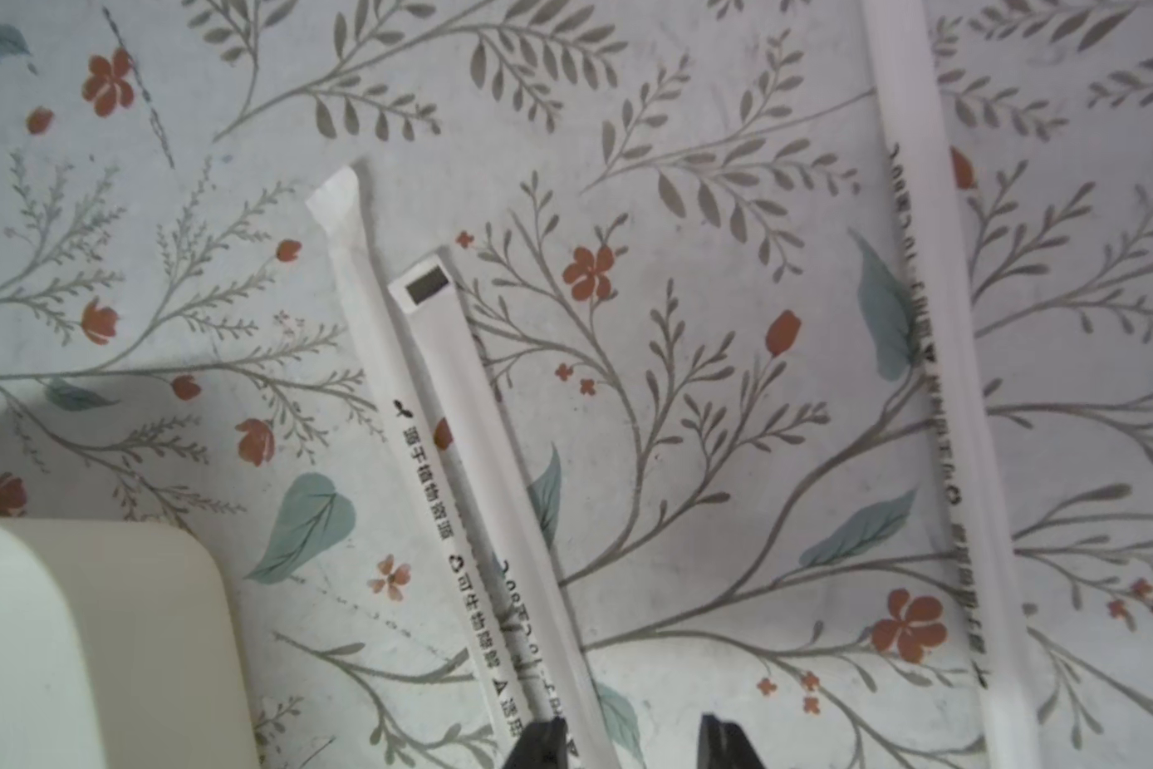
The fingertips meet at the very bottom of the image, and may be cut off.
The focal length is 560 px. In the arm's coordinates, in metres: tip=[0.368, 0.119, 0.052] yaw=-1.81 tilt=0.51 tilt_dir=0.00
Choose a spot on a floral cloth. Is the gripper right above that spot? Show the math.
Floral cloth: pixel (611, 122)
Where the gripper would land: (654, 671)
Error right in the image ≈ -0.010 m
Error up in the image ≈ 0.123 m
Image right, in the arm's axes = (cos(yaw), sin(yaw)) = (cos(-1.81), sin(-1.81)) = (-0.237, -0.972)
Image up, in the arm's axes = (-sin(yaw), cos(yaw)) = (0.972, -0.237)
Move = error right × image right + error up × image up = -0.010 × (-0.237, -0.972) + 0.123 × (0.972, -0.237) = (0.122, -0.019) m
New position = tip + move = (0.368, 0.119) + (0.122, -0.019) = (0.490, 0.100) m
Distance to move = √(0.122² + (-0.019)²) = 0.123 m
Lined up (within 0.02 m)? 0.123 ≥ 0.02, so no
